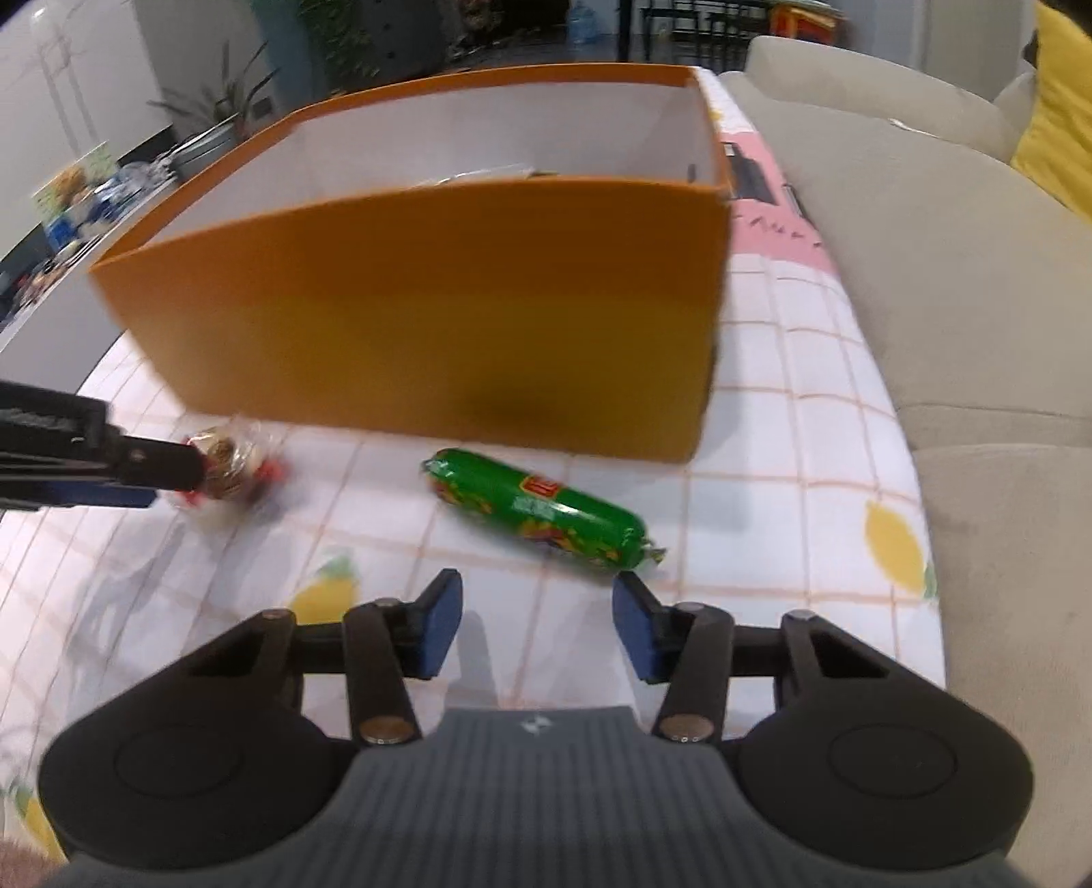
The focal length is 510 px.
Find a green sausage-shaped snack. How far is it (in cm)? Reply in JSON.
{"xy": [540, 509], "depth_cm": 16.5}
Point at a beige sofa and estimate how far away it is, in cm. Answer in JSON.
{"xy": [956, 287], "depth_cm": 27.2}
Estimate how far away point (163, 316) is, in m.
0.187
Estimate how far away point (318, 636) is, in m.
0.085
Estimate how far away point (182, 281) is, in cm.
16.6
